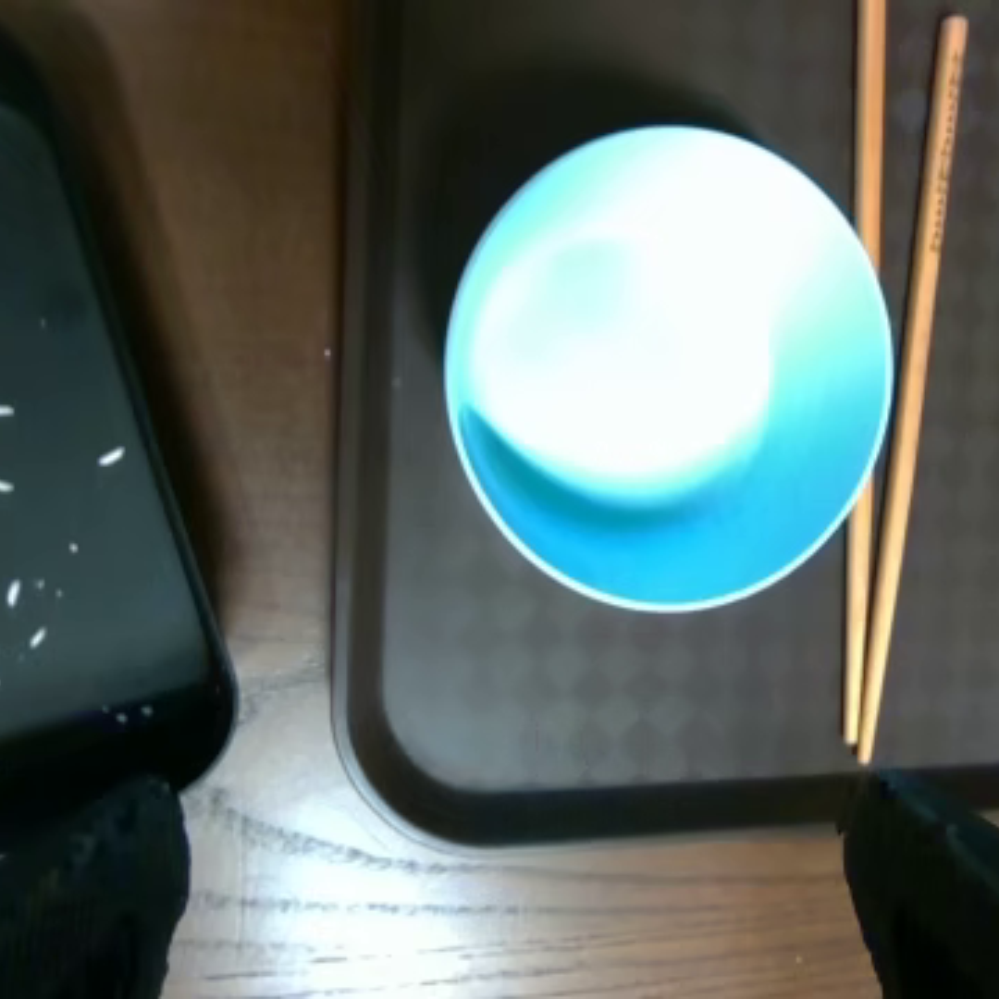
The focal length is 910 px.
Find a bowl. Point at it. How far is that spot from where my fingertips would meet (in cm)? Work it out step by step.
Where the fingertips would meet: pixel (499, 820), depth ~ 9.5 cm
Bowl: pixel (672, 328), depth ~ 26.9 cm
Ahead = object depth - fingertip depth = 26.9 - 9.5 = 17.4 cm
Right of the fingertips ~ 5.0 cm
Down from the fingertips ~ -8.5 cm
Straight-line distance = sqrt(ahead**2 + right**2 + down**2) = sqrt(17.4**2 + 5.0**2 + (-8.5)**2) = 20.0 cm
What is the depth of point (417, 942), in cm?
27.7
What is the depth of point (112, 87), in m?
0.233
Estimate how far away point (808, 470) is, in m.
0.253
